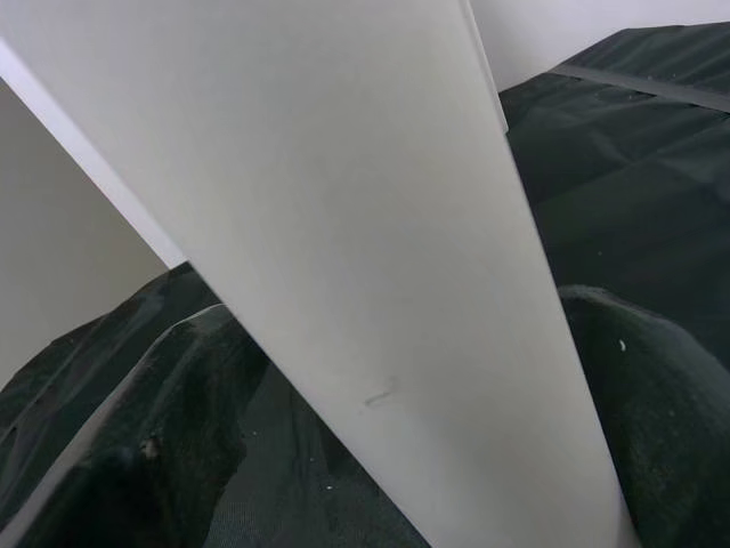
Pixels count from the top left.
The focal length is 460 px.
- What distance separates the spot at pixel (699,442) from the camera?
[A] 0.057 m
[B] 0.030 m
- A
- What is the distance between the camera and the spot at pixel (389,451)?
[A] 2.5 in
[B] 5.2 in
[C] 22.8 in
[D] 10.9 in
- A
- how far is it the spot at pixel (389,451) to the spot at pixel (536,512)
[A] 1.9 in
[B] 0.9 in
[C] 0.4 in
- B
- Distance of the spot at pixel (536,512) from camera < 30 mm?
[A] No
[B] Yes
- A
